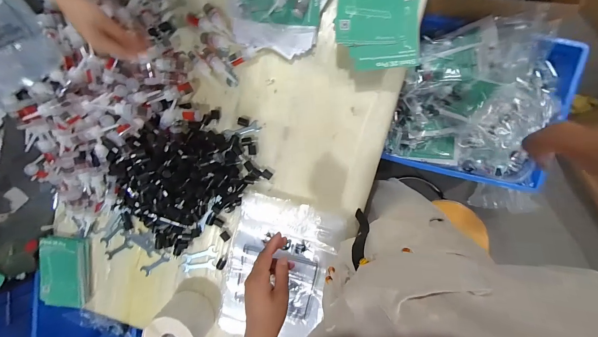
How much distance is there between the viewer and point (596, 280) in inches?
7.56

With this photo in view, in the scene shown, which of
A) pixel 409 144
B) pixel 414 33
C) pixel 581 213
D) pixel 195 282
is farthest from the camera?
pixel 581 213

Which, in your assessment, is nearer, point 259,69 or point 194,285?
point 259,69

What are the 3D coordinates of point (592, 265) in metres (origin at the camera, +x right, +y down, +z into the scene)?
(1.257, 0.413, 1.163)

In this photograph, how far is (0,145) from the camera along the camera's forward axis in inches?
24.98

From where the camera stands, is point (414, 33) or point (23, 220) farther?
point (23, 220)

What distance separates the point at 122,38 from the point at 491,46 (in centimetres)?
95.6

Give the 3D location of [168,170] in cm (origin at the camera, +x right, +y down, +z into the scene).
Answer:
(-30.2, 0.4, 63.1)

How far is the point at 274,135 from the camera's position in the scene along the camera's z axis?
0.658 metres

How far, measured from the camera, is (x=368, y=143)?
630 mm

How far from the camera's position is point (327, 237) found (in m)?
0.645

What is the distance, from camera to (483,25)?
0.827 metres

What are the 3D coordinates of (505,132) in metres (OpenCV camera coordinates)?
(0.608, -0.107, 0.802)

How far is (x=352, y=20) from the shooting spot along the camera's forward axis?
558 mm

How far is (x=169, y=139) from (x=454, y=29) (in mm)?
945

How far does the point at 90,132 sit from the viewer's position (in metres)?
0.608

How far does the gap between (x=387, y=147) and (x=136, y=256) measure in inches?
34.22

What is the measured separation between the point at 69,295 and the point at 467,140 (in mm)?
1263

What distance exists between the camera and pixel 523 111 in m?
0.812

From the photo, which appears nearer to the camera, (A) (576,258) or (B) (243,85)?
(B) (243,85)

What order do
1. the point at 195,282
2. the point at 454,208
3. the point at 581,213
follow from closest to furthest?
the point at 195,282
the point at 454,208
the point at 581,213

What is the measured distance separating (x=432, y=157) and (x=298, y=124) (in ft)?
1.820

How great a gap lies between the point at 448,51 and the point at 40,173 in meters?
1.192
